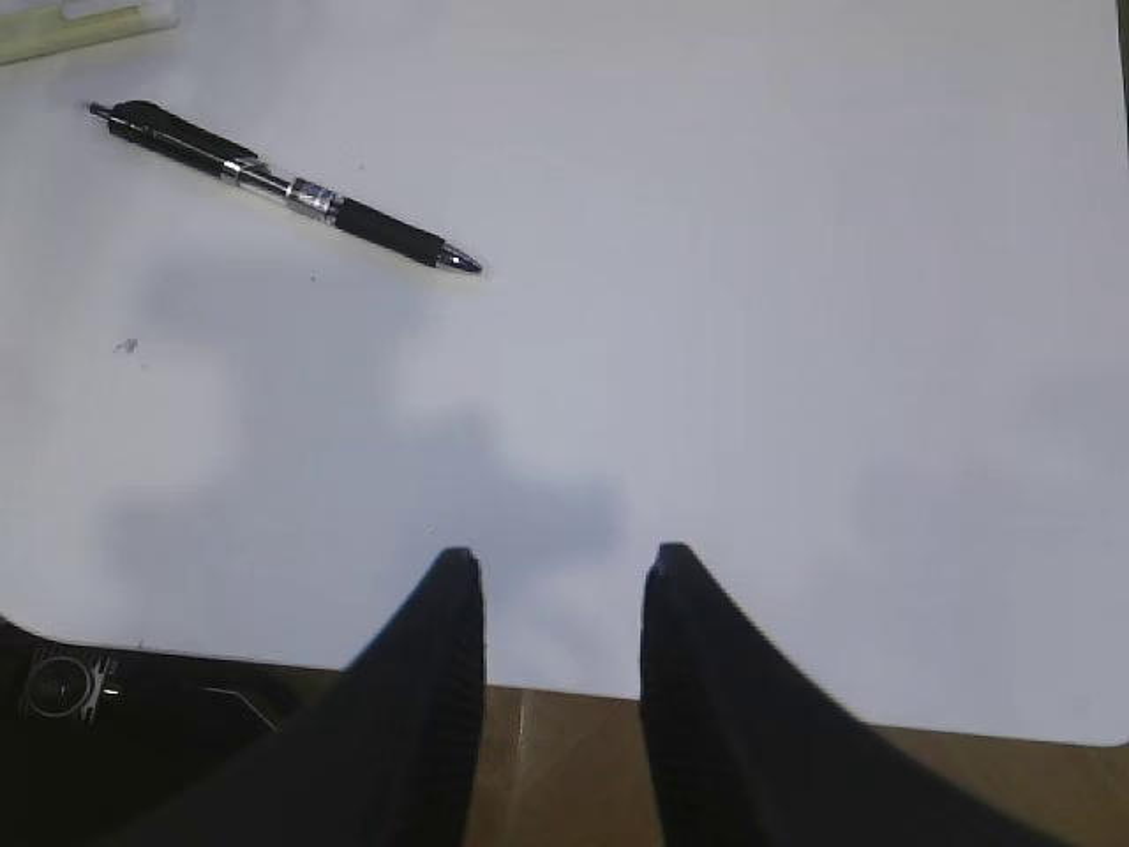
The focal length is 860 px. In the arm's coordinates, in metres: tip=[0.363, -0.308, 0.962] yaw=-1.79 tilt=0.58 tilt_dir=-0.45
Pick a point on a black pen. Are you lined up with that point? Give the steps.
Black pen: pixel (138, 122)
Going straight down, the gripper lands at: (470, 533)
Error right in the picture ≈ -0.116 m
Error up in the picture ≈ 0.143 m
Picture right, in the arm's axes = (cos(yaw), sin(yaw)) = (cos(-1.79), sin(-1.79)) = (-0.217, -0.976)
Picture up, in the arm's axes = (-sin(yaw), cos(yaw)) = (0.976, -0.217)
Move = error right × picture right + error up × picture up = -0.116 × (-0.217, -0.976) + 0.143 × (0.976, -0.217) = (0.165, 0.082) m
Goal = tip + move = (0.363, -0.308) + (0.165, 0.082) = (0.528, -0.226) m
Length of the move = √(0.165² + 0.082²) = 0.184 m
Lined up (within 0.02 m)? 0.184 ≥ 0.02, so no
